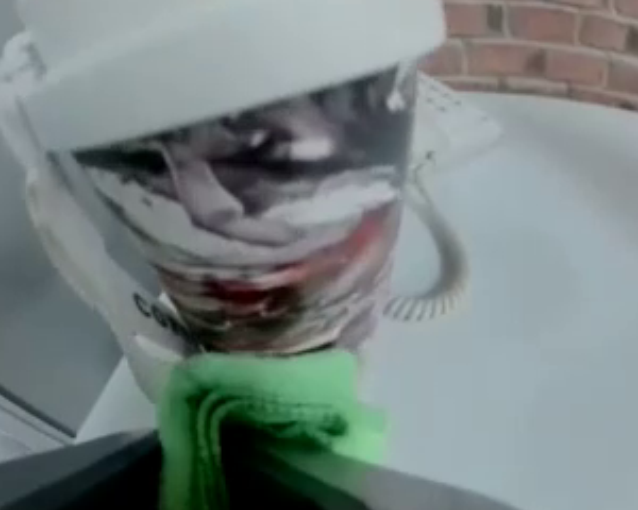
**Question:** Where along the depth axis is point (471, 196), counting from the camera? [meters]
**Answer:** 0.287m

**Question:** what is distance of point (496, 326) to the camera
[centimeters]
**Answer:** 20.5cm

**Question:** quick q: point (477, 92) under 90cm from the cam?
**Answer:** yes

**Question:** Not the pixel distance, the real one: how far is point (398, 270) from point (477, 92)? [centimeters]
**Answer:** 42.8cm

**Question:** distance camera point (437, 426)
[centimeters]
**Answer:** 16.7cm

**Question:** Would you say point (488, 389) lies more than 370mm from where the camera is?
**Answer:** no

